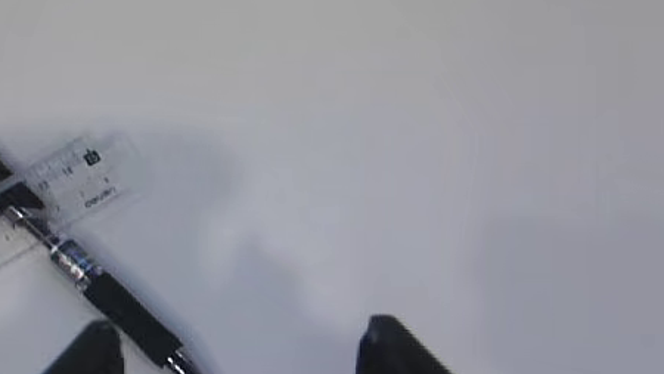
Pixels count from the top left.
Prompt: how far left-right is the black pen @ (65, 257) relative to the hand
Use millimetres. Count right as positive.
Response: -58

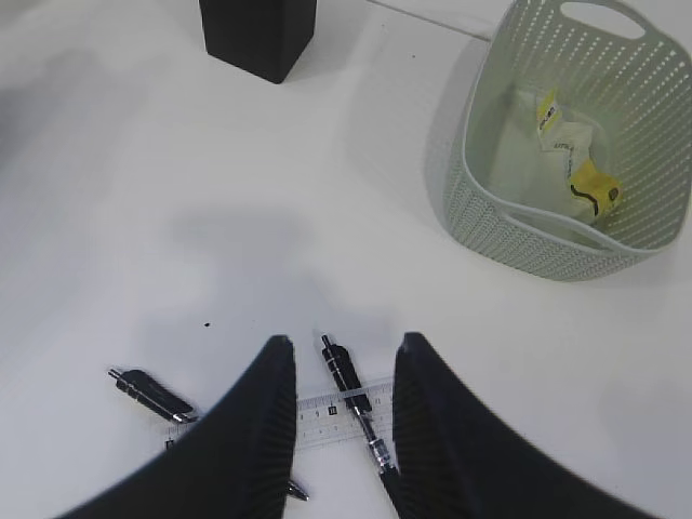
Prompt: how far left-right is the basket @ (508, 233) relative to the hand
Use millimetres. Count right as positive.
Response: +114

